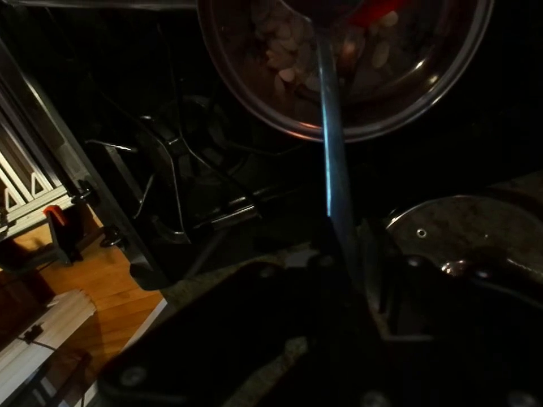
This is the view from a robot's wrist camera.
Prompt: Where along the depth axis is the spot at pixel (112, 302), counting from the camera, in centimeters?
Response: 215.1 centimeters

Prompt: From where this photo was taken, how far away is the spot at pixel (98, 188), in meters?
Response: 0.574 meters

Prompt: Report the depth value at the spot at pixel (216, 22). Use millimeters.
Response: 284 millimeters

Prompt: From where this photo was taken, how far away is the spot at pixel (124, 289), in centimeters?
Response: 208.6 centimeters

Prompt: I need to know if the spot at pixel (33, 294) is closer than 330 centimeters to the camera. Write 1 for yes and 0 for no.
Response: 1

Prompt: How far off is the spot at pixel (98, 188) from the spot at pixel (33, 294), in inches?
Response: 76.6 inches

